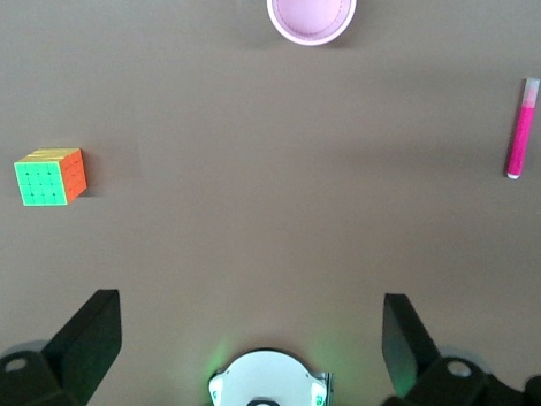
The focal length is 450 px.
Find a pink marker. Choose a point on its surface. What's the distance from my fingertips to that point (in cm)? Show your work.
Where the fingertips would meet: at (251, 320), depth ~ 16.4 cm
Pink marker: at (520, 129), depth ~ 57.0 cm
Forward = object depth - fingertip depth = 57.0 - 16.4 = 40.6 cm
Right of the fingertips ~ 32.0 cm
Down from the fingertips ~ -9.2 cm
Straight-line distance = sqrt(forward**2 + right**2 + down**2) = sqrt(40.6**2 + 32.0**2 + (-9.2)**2) = 52.5 cm
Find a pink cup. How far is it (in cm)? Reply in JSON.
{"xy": [273, 0], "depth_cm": 46.3}
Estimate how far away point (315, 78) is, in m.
0.566
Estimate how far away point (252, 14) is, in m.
0.545
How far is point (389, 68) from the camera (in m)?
0.558
